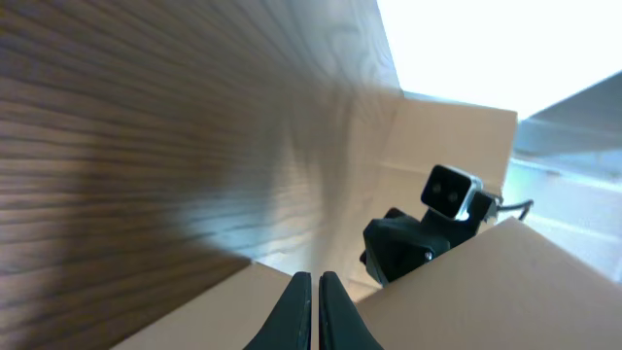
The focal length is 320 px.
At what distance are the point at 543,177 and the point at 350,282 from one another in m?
1.65

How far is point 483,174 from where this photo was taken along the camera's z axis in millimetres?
841

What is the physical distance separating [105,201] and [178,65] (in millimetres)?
70

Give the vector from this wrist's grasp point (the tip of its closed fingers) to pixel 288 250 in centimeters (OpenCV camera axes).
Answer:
(-3.0, 5.5, 28.1)

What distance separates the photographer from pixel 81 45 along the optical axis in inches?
4.28

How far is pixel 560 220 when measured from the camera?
192.6 cm

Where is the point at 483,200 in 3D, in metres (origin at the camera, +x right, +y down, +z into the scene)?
(0.149, 0.022, 0.277)

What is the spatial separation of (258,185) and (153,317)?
11.8cm

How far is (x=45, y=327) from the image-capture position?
0.12m

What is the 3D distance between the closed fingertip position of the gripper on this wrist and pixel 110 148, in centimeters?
10.1

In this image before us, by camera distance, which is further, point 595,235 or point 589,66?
point 595,235

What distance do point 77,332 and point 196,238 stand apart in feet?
0.25

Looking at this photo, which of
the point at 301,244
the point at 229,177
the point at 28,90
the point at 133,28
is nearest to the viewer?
the point at 28,90

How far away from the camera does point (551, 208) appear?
6.359 feet

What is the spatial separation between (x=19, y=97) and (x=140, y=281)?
0.10 m

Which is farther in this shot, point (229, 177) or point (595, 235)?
point (595, 235)

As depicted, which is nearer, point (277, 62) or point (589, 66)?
point (277, 62)

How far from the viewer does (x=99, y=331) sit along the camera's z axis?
14.9 centimetres

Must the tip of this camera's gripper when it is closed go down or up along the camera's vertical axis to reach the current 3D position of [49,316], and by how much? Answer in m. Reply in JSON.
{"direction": "down", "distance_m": 0.022}

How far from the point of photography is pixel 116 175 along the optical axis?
0.444ft

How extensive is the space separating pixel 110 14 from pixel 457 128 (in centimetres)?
88.1

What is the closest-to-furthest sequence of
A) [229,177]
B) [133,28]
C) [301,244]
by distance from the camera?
[133,28] < [229,177] < [301,244]

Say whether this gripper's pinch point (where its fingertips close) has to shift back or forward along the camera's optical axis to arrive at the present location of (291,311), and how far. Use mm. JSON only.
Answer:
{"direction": "back", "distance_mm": 28}

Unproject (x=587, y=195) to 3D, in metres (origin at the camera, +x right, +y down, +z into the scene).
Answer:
(1.637, 0.122, 1.871)

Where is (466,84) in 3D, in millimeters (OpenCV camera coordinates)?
(356, -213, 732)

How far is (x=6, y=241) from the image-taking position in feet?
0.34

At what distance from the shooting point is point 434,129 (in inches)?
34.70
